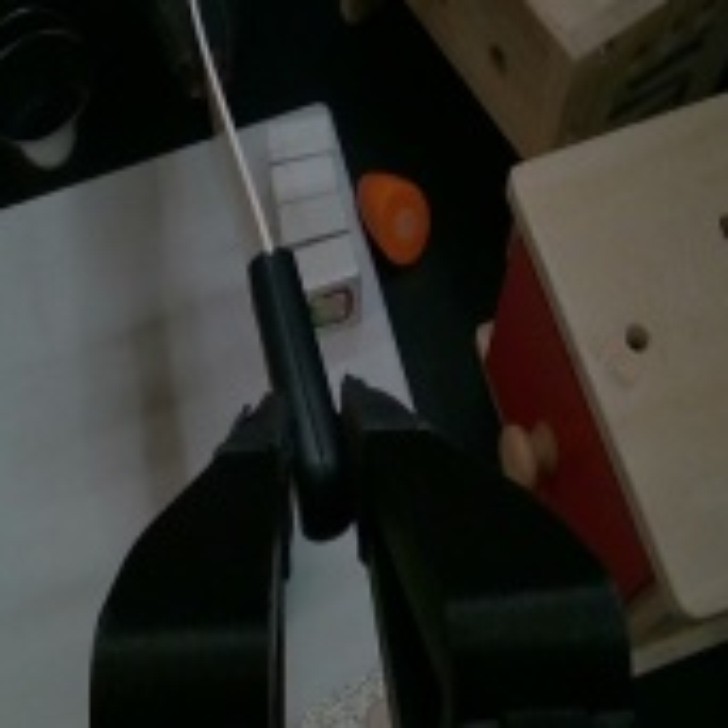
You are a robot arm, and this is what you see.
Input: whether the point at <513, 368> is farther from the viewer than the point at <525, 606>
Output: Yes
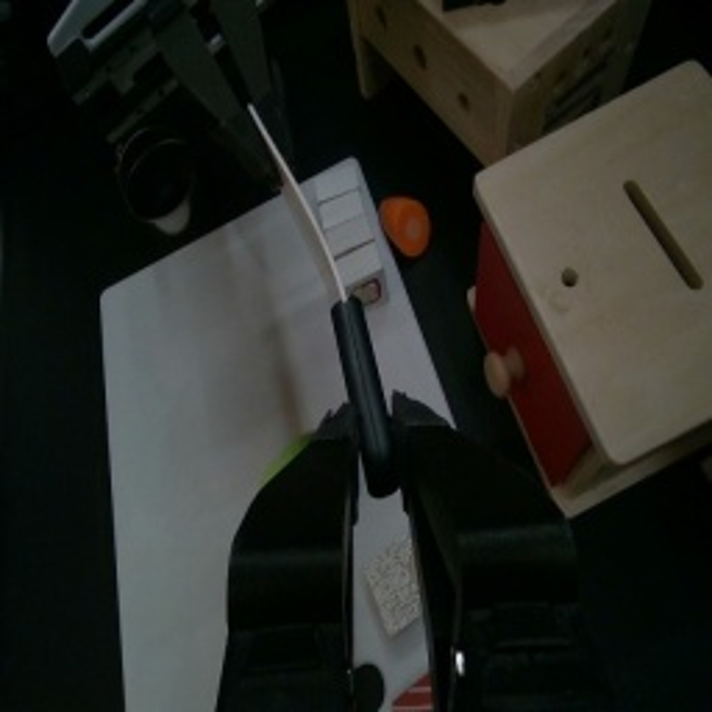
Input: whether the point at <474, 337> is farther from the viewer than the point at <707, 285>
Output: Yes
